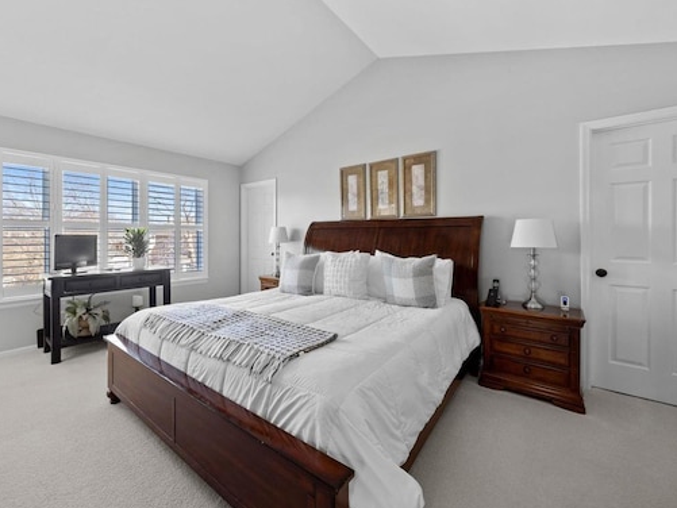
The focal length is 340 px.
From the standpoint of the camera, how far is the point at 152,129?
3931 mm

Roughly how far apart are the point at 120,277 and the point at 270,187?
2.42 m

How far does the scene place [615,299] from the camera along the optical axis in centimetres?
285

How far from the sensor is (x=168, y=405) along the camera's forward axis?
1873mm

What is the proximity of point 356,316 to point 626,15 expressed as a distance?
258cm

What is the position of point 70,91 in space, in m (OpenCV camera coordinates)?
(-2.60, -1.58, 3.01)

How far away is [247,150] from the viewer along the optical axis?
5042 mm

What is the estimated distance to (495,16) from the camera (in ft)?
8.00

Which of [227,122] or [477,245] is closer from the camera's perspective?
[477,245]

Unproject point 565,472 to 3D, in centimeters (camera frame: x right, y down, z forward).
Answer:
(118, 114, 190)

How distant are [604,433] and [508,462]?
80 cm

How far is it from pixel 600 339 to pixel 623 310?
29 cm

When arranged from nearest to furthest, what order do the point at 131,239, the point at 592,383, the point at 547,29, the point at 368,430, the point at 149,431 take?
the point at 368,430 < the point at 149,431 < the point at 547,29 < the point at 592,383 < the point at 131,239

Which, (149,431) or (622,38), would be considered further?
(622,38)

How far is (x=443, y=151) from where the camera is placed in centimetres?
345

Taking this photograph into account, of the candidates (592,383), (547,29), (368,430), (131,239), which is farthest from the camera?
(131,239)

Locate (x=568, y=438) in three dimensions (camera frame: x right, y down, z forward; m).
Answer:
(1.39, 1.12, 2.20)

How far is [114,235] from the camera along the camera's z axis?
13.4ft

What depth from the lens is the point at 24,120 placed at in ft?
10.7

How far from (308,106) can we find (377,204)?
1708 millimetres

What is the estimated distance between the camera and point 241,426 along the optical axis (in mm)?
1426

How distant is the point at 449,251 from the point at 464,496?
2.05 m

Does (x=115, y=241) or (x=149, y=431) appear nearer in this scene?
(x=149, y=431)
